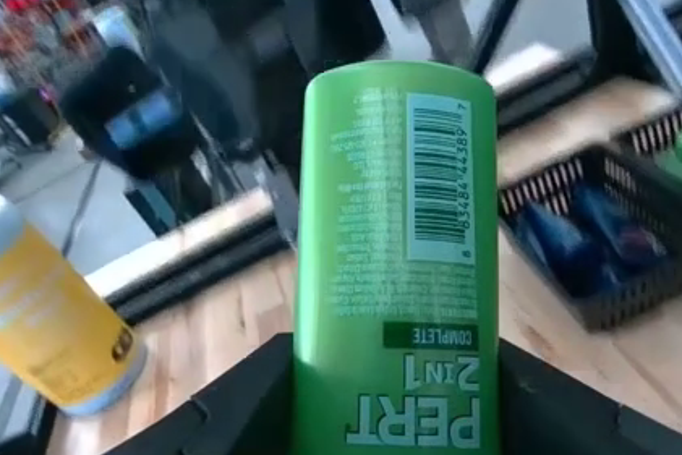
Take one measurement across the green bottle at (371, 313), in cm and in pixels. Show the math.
Physical size ≈ 3.4 cm
Endpoints: (295, 313), (496, 313)
Apparent size = 496 - 295 = 201 px
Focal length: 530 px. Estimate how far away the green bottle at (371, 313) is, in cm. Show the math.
Depth = focal length · physical size / apparent size = 530 · 3.4 / 201 = 9.0 cm
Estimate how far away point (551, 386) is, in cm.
8.0
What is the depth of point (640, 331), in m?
0.353
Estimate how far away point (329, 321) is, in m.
0.086
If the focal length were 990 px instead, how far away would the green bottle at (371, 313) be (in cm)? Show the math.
Depth = focal length · physical size / apparent size = 990 · 3.4 / 201 = 16.7 cm
